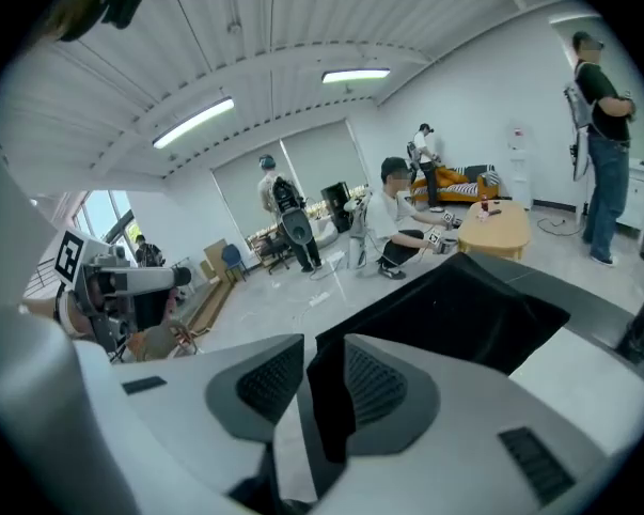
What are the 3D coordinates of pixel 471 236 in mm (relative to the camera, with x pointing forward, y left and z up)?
(843, -1001, 138)

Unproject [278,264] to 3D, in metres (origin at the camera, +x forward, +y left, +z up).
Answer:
(3.367, 0.937, -0.149)

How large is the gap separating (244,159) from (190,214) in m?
1.791

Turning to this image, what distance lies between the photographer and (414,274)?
1.454m

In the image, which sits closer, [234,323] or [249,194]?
[234,323]

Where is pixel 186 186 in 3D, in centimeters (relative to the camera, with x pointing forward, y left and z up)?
(288.1, 314.0, 164.1)

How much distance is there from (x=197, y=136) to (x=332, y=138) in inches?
117.28

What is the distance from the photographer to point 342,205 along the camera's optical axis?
137.11 inches

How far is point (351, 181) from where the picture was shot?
3878 mm

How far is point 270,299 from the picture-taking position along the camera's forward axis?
2.143 metres

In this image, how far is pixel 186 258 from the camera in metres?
3.101

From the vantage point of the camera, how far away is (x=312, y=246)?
2.323m

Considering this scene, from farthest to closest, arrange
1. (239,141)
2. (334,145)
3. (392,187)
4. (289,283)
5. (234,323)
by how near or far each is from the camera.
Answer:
(334,145), (239,141), (289,283), (234,323), (392,187)

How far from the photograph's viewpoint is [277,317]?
1.714 meters

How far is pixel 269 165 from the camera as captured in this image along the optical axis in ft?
5.836

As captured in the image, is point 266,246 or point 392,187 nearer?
point 392,187

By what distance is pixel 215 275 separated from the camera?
3.577m

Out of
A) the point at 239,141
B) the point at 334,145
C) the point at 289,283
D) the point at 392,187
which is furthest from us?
the point at 334,145

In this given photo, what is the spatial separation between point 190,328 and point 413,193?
4.930 m

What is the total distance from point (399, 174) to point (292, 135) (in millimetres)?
3351

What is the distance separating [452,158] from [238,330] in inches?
183.29

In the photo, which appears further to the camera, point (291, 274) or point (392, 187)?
point (291, 274)

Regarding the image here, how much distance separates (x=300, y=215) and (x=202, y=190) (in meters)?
2.921
